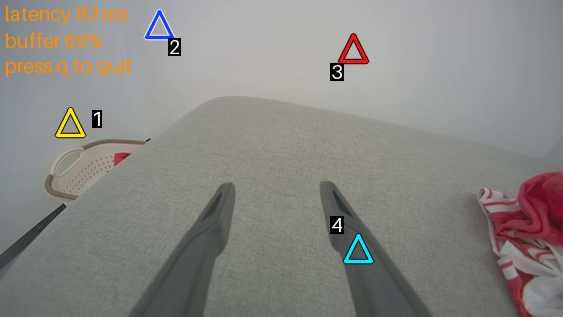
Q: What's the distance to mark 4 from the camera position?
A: 3 in
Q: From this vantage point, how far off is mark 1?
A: 23 in
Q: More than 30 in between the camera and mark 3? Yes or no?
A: No
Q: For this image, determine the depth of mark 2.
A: 25 in
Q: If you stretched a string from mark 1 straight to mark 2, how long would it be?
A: 15 in
